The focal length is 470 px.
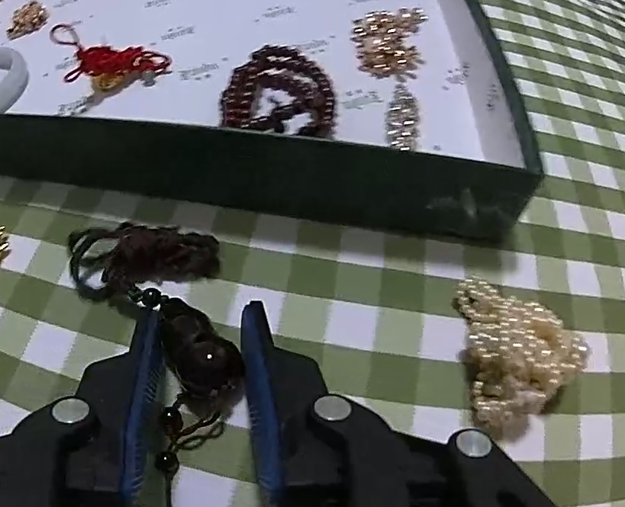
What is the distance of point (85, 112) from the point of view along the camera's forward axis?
7.17 inches

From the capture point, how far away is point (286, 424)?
7.8 cm

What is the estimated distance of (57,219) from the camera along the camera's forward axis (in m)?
0.150

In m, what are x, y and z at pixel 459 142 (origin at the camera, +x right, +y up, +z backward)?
(0.063, 0.044, -0.184)

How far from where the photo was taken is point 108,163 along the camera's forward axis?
5.73 inches

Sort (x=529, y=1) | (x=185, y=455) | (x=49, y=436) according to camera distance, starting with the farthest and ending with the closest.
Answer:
(x=529, y=1) > (x=185, y=455) > (x=49, y=436)

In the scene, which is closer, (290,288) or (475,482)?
(475,482)

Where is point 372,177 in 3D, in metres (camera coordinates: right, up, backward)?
(0.018, 0.022, -0.137)

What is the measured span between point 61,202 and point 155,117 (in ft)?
0.182

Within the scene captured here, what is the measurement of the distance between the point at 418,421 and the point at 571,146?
15.1 cm

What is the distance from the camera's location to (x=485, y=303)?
0.132 m

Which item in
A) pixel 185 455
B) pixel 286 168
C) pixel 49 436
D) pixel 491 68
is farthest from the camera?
pixel 491 68

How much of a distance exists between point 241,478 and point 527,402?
75 mm

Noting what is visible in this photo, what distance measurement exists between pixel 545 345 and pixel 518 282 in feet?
0.134

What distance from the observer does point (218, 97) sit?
191 millimetres

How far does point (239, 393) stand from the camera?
12.2 cm

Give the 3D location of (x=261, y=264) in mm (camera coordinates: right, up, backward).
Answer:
(-16, -3, -147)

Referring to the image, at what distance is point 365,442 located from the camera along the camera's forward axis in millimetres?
72

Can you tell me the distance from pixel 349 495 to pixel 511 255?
0.389 ft

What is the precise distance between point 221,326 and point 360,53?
152 mm

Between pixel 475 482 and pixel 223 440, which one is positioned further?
pixel 223 440

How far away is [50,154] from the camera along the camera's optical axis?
5.67 inches
